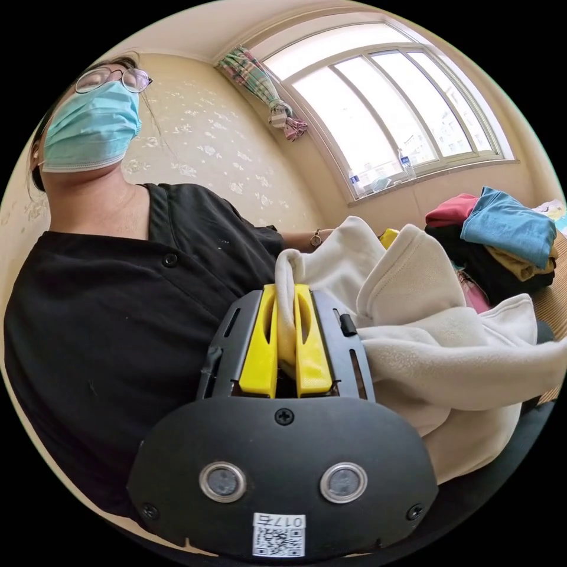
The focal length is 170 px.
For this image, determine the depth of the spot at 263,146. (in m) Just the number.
1.097
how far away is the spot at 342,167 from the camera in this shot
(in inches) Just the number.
51.6
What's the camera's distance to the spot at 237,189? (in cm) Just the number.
79.4
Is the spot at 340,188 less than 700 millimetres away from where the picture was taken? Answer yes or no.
No.
